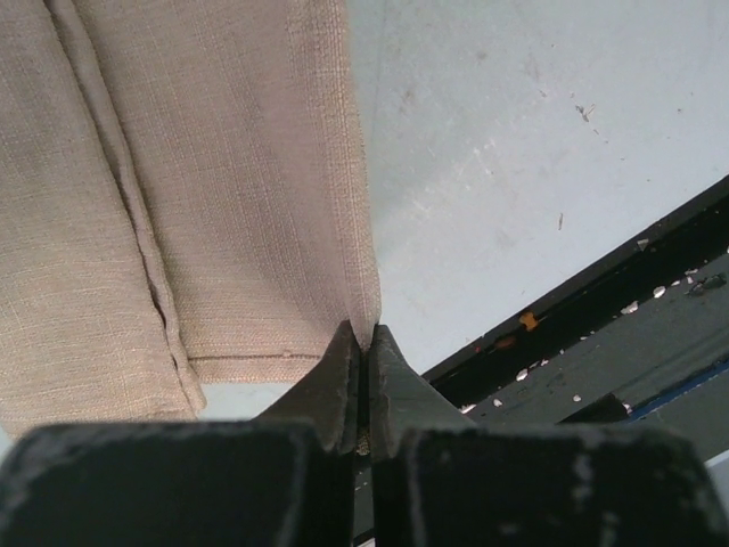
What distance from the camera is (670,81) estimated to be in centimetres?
16.2

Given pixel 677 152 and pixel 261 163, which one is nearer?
pixel 261 163

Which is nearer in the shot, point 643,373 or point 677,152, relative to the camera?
point 677,152

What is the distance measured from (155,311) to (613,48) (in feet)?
0.58

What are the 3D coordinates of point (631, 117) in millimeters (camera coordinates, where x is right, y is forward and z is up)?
(93, 167, 54)

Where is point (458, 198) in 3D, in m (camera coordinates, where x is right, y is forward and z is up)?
(0.034, 0.175, 0.027)

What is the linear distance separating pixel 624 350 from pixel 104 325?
0.21m

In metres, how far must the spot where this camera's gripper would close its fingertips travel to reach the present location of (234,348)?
0.06

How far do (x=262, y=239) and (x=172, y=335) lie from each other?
0.168ft

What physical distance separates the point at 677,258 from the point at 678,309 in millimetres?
24

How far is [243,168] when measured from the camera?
0.508 feet

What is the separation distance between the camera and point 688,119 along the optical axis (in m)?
0.17

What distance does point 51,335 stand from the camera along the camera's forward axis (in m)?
0.17

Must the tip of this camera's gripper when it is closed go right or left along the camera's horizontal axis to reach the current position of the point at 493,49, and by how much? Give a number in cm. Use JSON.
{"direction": "right", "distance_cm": 3.9}

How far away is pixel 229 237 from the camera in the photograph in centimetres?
16.6

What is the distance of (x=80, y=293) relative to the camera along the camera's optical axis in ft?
0.55

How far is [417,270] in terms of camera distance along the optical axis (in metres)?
0.19

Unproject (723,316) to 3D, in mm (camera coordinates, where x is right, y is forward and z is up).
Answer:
(158, 210, -19)

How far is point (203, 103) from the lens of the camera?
148mm

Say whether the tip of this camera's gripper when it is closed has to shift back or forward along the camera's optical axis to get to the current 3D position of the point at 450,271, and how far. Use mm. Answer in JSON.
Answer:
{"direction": "forward", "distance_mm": 40}

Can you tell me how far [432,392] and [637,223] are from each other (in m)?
0.14

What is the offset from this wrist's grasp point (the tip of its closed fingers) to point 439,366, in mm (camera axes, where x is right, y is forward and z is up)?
(31, 63, -22)

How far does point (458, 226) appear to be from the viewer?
18.1 cm

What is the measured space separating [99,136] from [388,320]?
119mm

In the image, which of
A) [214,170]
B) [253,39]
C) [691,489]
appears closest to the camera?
[691,489]

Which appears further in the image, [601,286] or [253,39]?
[601,286]

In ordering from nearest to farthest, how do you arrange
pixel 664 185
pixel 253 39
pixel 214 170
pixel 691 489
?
pixel 691 489 → pixel 253 39 → pixel 214 170 → pixel 664 185
